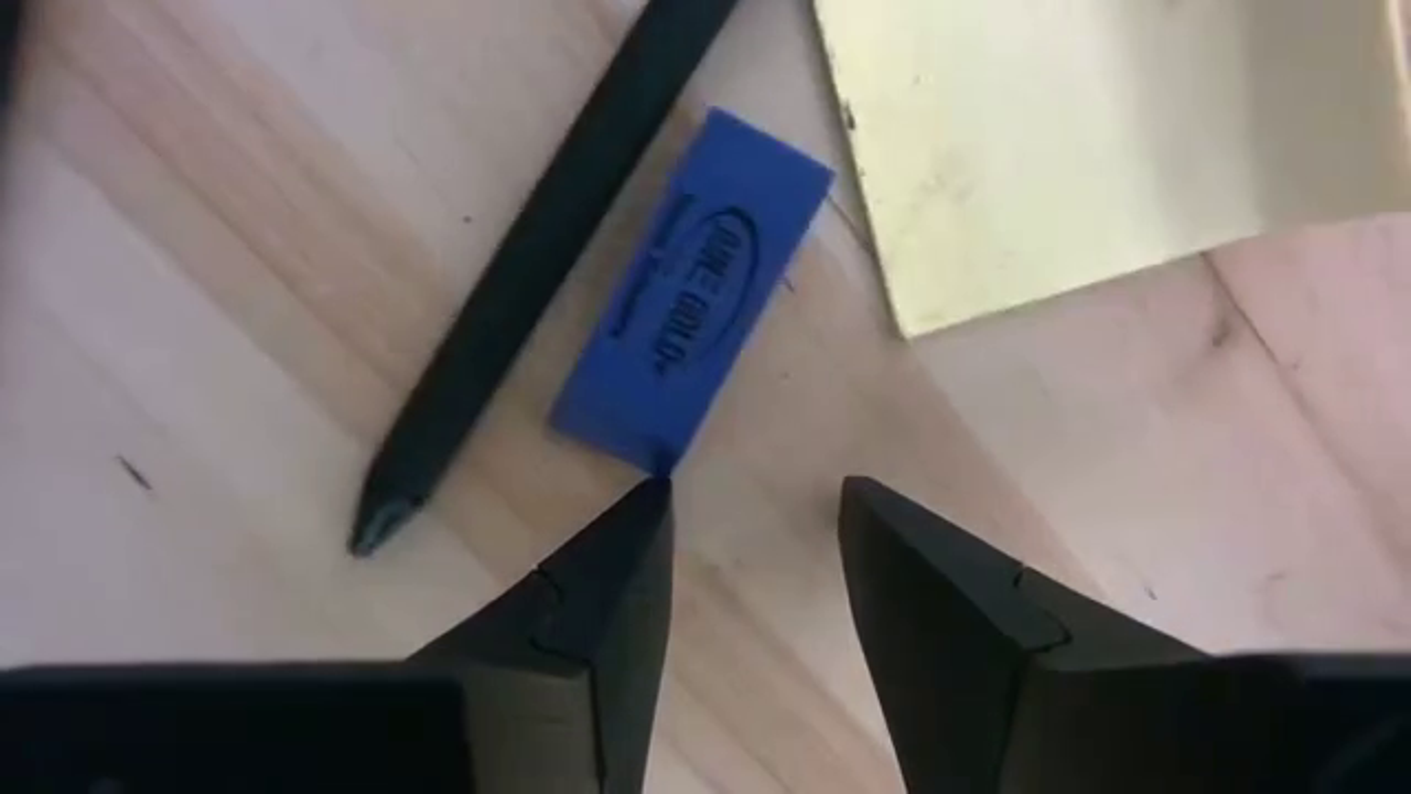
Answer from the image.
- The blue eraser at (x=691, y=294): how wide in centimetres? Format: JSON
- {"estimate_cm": 2}
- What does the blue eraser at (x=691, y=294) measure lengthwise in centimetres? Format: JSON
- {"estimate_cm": 5}
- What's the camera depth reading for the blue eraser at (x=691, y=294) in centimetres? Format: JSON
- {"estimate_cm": 9}
